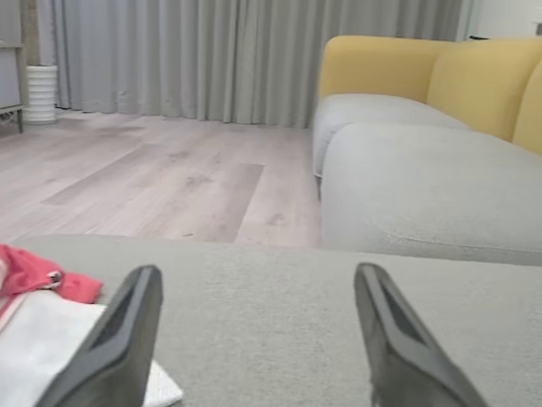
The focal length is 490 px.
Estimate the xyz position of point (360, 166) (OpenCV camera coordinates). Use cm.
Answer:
(19.3, -7.9, 108.5)

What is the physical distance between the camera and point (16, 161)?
226.4cm

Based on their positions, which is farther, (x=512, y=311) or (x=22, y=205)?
(x=22, y=205)

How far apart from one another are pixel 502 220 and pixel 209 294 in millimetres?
518

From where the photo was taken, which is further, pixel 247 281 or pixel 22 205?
pixel 22 205

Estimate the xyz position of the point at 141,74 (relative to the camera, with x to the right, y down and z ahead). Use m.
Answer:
(-0.993, -0.988, 3.838)

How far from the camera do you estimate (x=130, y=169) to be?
89.61 inches

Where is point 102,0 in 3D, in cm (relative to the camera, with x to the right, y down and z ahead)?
(-125.2, -150.3, 372.0)

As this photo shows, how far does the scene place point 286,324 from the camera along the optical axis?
0.351 m

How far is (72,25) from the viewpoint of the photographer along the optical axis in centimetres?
376.6

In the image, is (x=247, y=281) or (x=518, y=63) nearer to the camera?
(x=247, y=281)

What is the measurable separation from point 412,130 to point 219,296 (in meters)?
1.177

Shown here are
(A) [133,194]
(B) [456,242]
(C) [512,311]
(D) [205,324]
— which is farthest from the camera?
(A) [133,194]

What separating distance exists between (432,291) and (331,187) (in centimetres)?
84.7

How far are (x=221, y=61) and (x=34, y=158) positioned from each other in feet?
6.057

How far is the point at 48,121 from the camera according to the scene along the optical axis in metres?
3.240

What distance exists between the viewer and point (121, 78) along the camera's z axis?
385.1 centimetres

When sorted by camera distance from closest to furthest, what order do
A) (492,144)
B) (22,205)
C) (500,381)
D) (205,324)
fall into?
(500,381) → (205,324) → (492,144) → (22,205)

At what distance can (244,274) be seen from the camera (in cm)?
43.6

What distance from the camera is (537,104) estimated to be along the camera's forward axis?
1.554 m

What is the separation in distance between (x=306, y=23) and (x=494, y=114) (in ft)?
7.144

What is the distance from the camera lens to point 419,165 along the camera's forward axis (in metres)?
1.008

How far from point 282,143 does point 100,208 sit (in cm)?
162.2
